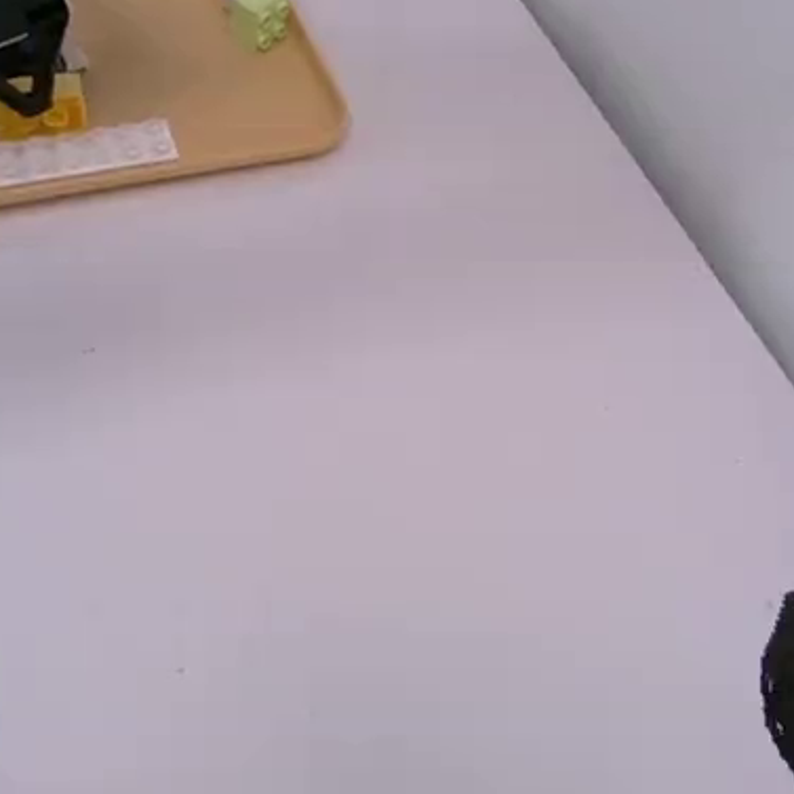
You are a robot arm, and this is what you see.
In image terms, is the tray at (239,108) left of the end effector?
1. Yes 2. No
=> 1
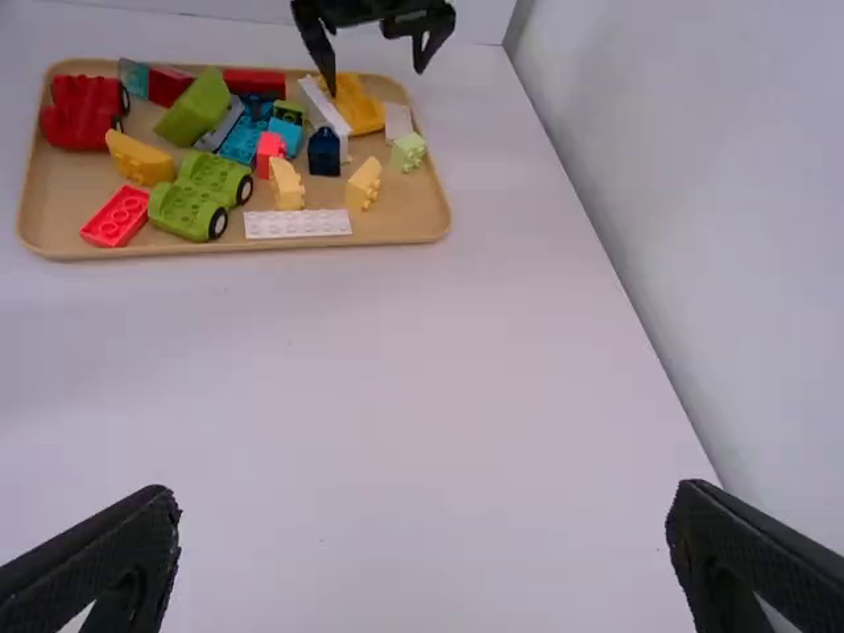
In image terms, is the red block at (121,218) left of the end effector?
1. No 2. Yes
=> 2
